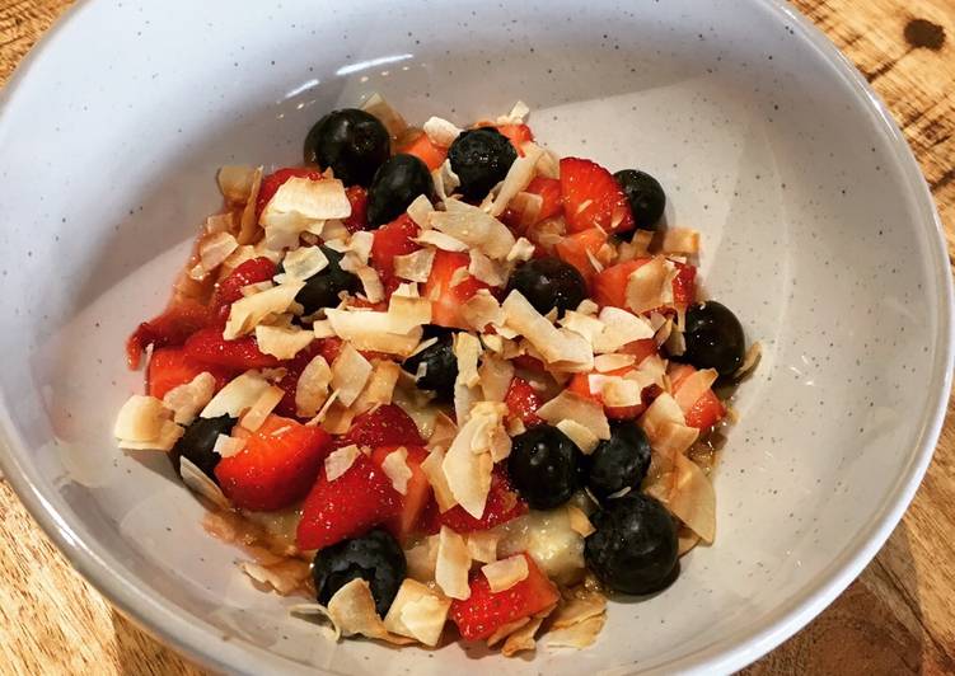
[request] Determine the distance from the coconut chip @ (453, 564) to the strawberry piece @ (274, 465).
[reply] about 0.04 m
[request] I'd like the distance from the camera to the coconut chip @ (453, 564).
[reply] about 0.25 m
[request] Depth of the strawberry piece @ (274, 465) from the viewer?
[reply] about 0.26 m
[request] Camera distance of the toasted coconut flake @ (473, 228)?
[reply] about 0.28 m
